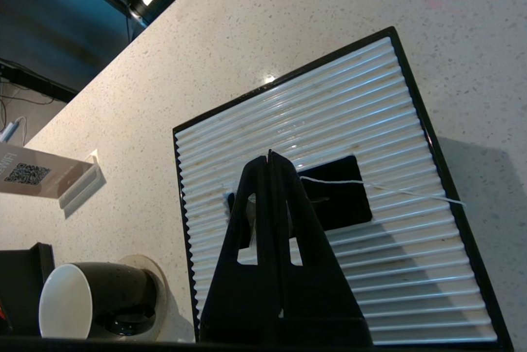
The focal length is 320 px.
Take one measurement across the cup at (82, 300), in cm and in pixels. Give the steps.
True size ≈ 12.2 cm
Opposite edges: (40, 300), (156, 300)
Size in the image = 156 - 40 = 116 px
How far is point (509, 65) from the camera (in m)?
0.240
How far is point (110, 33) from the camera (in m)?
1.544
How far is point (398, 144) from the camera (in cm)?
13.1
